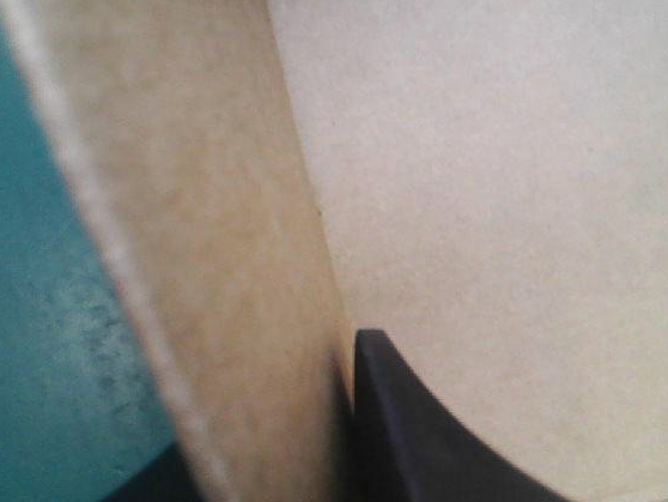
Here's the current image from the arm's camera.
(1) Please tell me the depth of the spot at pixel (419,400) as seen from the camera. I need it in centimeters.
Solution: That's 9.0 cm.
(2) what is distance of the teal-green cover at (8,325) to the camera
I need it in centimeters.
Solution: It's about 17.9 cm away.
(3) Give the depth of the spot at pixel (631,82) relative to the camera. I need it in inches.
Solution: That's 6.3 in.
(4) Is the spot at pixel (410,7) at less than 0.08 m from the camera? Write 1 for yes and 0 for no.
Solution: 0
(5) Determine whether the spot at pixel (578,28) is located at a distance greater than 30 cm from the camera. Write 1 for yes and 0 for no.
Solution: 0
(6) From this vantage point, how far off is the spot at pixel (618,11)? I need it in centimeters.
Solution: I'd estimate 15.5 cm.
